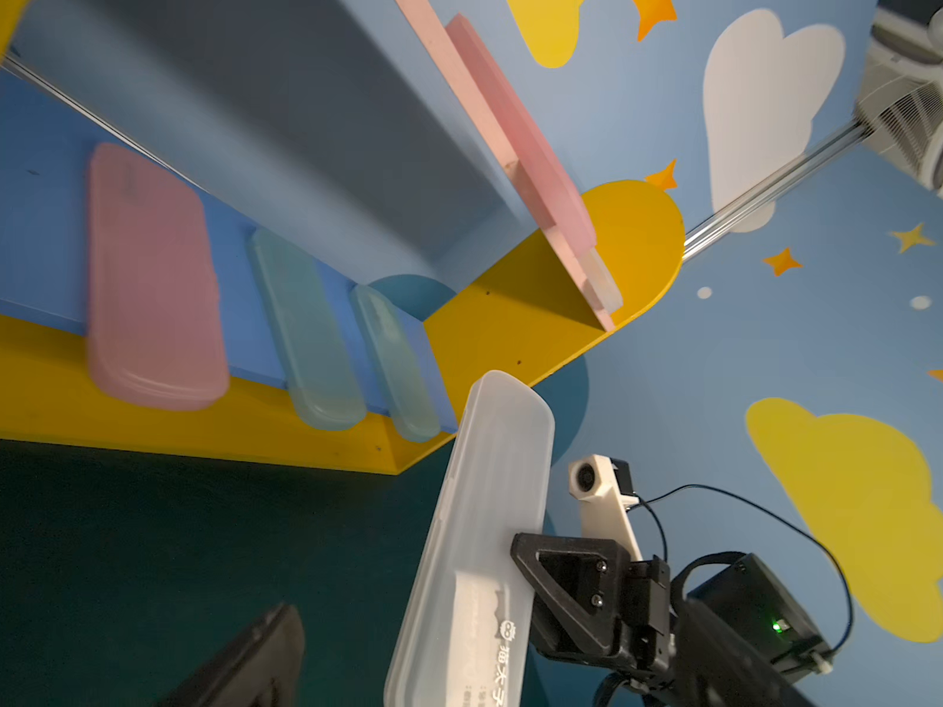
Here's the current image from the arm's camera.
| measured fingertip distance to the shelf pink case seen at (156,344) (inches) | 10.9 |
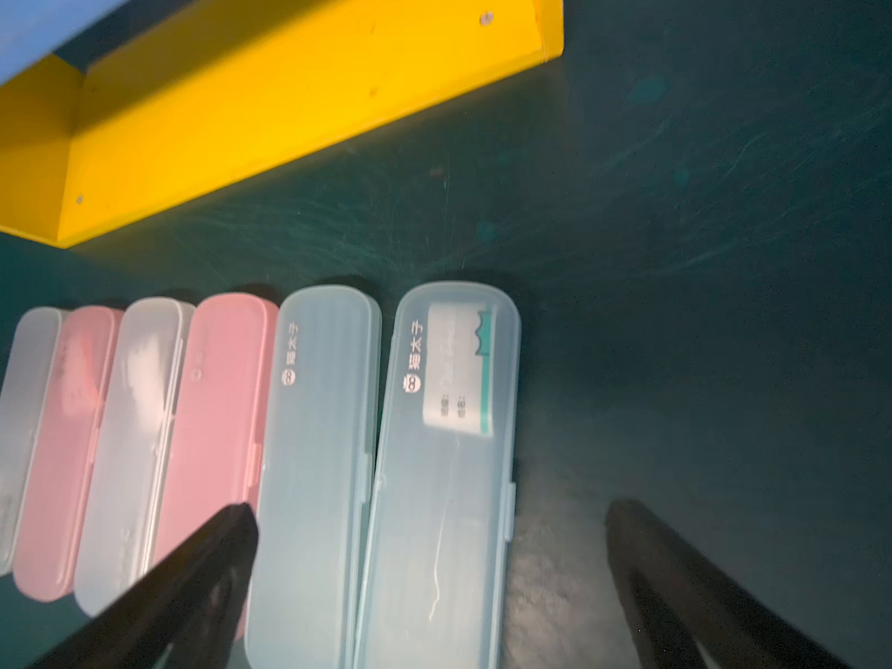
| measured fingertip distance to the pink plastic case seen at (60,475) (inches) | 15.0 |
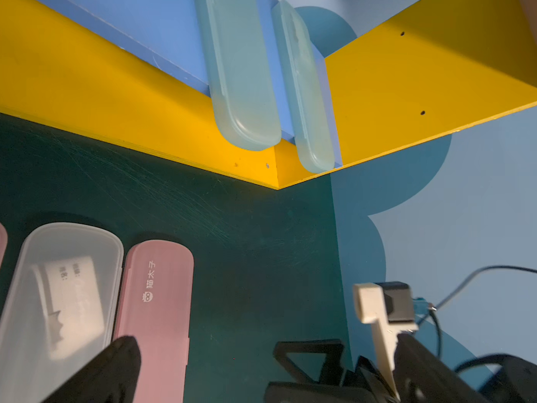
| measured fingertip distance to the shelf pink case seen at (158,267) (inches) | 8.6 |
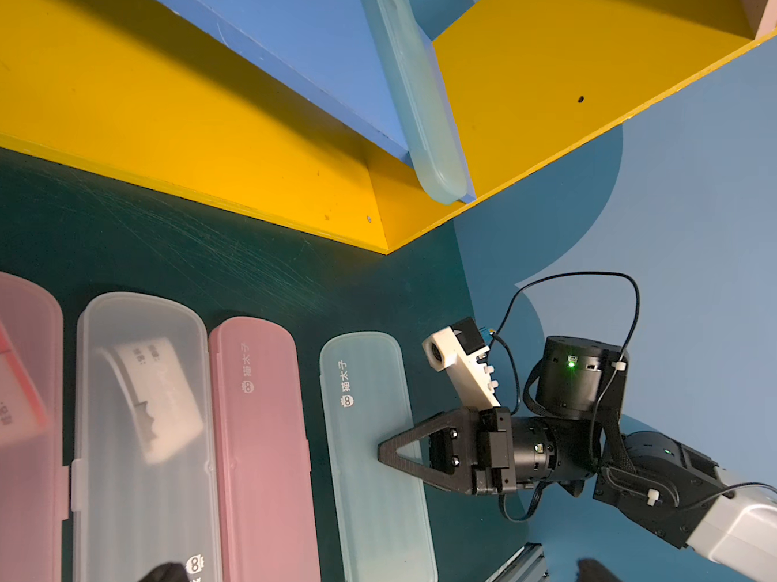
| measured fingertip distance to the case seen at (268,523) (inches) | 8.6 |
